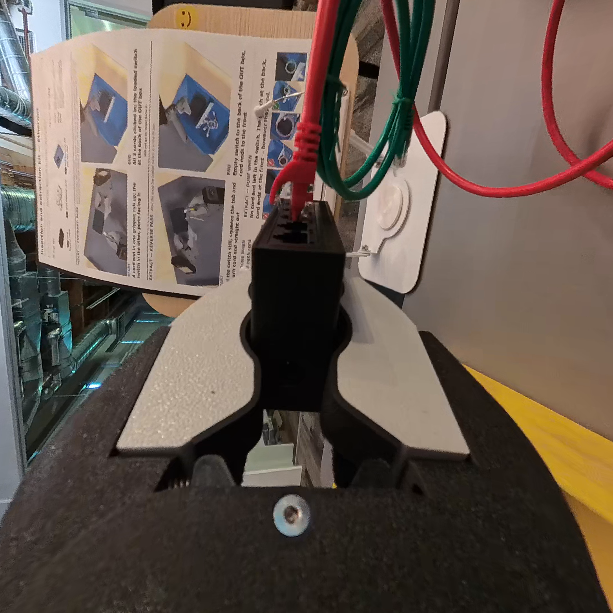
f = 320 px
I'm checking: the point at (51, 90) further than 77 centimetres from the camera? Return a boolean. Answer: False
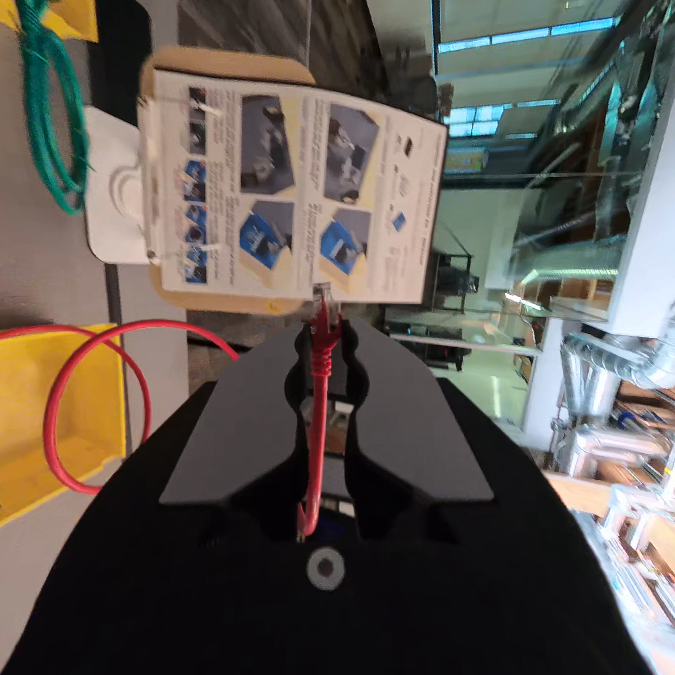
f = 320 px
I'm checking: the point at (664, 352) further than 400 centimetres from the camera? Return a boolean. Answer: False
